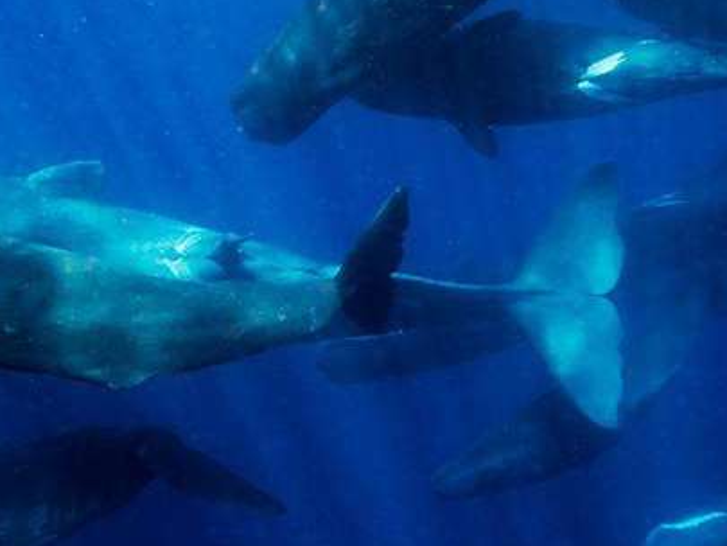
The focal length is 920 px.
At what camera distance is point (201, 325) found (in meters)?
7.54

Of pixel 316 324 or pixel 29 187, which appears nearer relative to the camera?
pixel 316 324

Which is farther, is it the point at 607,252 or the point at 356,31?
the point at 607,252

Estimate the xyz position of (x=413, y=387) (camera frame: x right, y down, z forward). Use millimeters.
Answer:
(1062, 2483, 20510)

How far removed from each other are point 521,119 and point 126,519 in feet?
33.2

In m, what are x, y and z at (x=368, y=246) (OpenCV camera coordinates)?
(0.03, -0.21, 7.35)

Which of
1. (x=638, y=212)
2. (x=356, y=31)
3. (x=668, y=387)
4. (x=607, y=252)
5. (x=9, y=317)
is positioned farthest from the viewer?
(x=668, y=387)

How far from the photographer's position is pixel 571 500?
19611 mm

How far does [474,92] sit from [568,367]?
3640mm

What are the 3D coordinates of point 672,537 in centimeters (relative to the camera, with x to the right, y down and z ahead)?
(512, 443, 1640)

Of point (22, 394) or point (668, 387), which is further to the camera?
point (668, 387)

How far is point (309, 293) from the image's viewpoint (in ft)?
26.6

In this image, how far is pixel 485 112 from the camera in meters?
12.2

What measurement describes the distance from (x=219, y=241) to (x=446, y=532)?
9515mm

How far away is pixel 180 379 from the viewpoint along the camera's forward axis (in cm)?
1867

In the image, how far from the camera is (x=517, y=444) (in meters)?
14.0

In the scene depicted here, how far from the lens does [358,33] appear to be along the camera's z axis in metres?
10.3

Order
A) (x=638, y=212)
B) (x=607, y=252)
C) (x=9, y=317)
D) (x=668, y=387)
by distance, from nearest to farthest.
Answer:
(x=9, y=317), (x=607, y=252), (x=638, y=212), (x=668, y=387)

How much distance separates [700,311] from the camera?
15.6m

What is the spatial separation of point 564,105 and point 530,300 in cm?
254

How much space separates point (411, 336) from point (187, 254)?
399cm

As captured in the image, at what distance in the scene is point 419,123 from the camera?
37611 millimetres

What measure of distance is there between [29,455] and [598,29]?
8958mm
